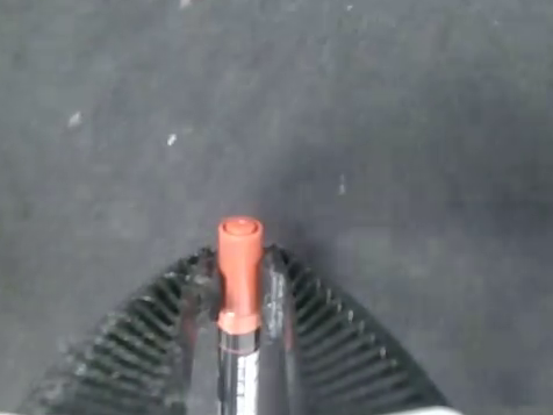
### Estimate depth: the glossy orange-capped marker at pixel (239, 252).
around 12.2 centimeters

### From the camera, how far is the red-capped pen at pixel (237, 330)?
around 12.9 centimeters

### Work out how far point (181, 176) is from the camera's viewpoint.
around 13.3 centimeters

